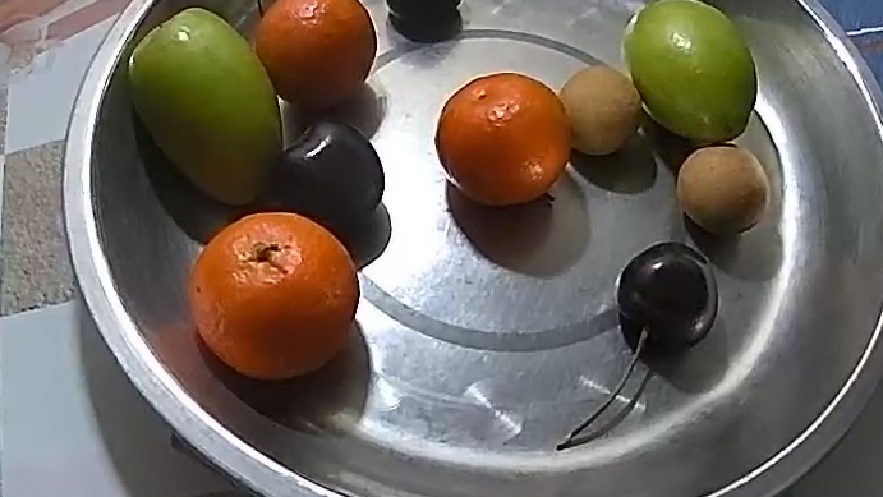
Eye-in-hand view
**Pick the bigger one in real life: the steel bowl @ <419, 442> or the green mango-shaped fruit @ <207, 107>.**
The steel bowl.

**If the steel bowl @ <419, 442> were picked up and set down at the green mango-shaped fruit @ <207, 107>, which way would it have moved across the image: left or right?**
Left.

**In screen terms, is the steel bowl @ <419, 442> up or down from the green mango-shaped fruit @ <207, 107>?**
Down.

